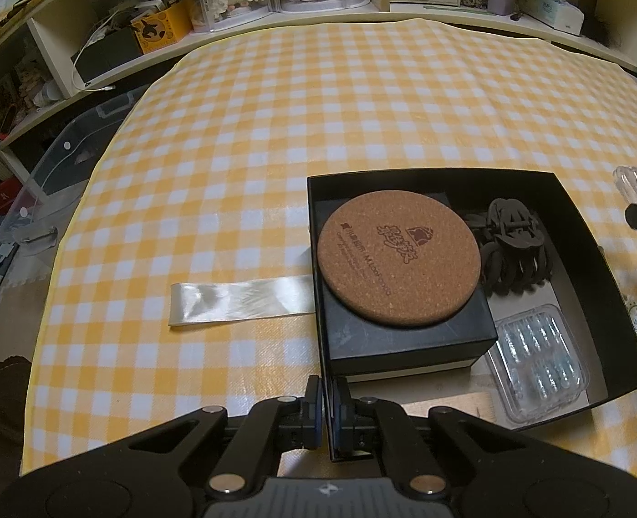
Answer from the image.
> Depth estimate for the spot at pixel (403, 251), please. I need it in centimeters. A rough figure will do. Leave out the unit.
19
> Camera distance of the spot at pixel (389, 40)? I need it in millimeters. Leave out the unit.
462
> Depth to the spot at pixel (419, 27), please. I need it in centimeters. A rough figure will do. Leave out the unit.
48
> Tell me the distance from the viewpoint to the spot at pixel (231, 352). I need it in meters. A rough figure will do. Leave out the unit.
0.23
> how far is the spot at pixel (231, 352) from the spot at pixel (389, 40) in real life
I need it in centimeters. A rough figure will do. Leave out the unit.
51
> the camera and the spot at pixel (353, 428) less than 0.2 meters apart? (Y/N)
Y
